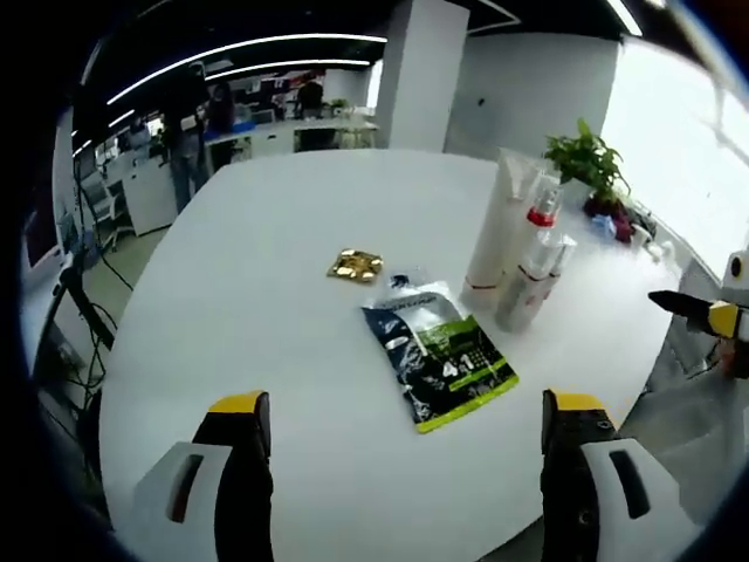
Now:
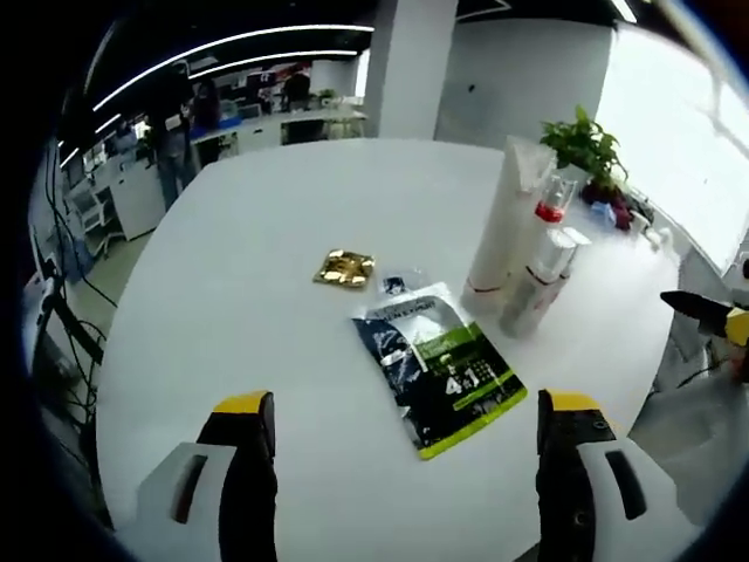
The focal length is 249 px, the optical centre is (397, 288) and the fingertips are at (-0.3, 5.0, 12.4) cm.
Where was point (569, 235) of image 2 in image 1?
[559, 238]
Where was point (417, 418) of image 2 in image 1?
[416, 396]
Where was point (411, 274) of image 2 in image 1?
[415, 272]
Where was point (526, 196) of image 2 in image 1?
[517, 202]
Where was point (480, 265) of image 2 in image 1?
[476, 263]
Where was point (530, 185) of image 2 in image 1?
[522, 193]
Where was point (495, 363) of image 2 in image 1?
[489, 352]
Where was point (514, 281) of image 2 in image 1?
[508, 279]
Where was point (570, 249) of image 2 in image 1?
[558, 249]
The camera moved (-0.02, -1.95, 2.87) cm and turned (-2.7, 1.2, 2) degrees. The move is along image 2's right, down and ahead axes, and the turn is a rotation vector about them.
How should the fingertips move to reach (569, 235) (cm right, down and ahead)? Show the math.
Match in image 1: (559, 238)
Lens distortion: too large to triangulate
Estimated depth ≈ 18.4 cm
Right of the camera ≈ 15.7 cm
Down from the camera ≈ -4.8 cm
Offset = (right, down, depth) − fingertips = (15.7, -4.8, 18.4) − (-0.3, 5.0, 12.4) = (16.0, -9.8, 6.0) cm
Between the fingers? no
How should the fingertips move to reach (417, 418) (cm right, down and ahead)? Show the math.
Match in image 1: (416, 396)
Lens distortion: too large to triangulate
Estimated depth ≈ 17.8 cm
Right of the camera ≈ 1.5 cm
Down from the camera ≈ 10.3 cm
Offset = (right, down, depth) − fingertips = (1.5, 10.3, 17.8) − (-0.3, 5.0, 12.4) = (1.8, 5.3, 5.4) cm
Between the fingers? no
